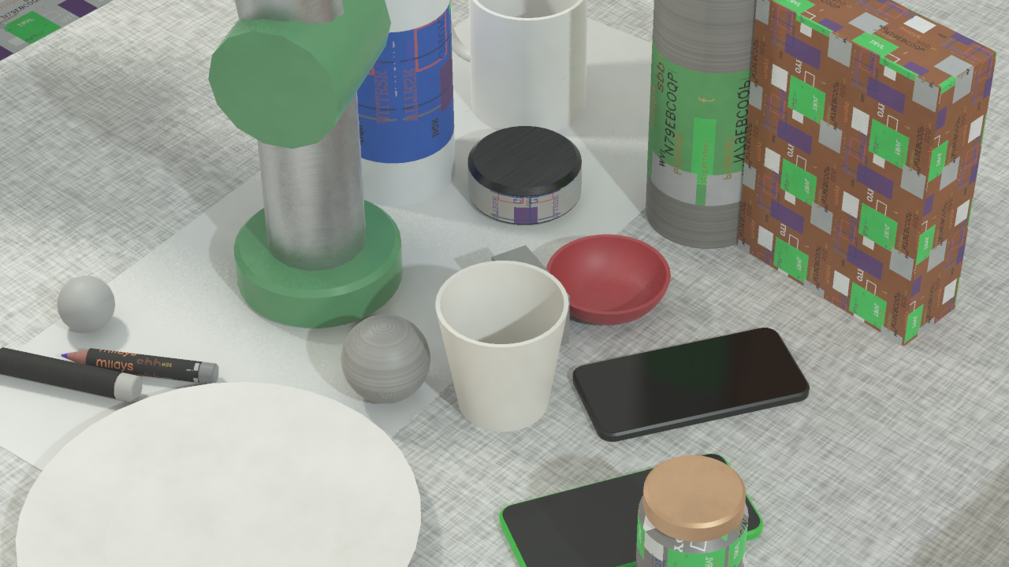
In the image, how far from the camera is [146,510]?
1383 millimetres

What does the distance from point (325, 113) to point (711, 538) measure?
1.259ft

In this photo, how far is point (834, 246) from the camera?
1.506 metres

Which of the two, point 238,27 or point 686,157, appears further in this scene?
point 686,157

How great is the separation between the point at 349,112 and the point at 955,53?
39.8cm

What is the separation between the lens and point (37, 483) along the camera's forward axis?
138.5 cm

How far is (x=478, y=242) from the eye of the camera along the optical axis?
159.3cm

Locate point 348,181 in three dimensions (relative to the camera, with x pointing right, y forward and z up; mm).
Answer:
(-107, 1481, 70)

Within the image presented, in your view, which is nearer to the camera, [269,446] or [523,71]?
[269,446]

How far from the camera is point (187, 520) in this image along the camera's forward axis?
137.6 centimetres

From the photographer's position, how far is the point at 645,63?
176.7cm

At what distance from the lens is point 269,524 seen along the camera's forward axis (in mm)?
1372

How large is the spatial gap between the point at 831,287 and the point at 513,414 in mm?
259

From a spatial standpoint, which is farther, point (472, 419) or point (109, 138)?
point (109, 138)

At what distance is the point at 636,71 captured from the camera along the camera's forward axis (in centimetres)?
175.9

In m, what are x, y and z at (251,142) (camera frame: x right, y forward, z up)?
(-0.197, 1.691, 0.109)

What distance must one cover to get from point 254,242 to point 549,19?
11.18 inches
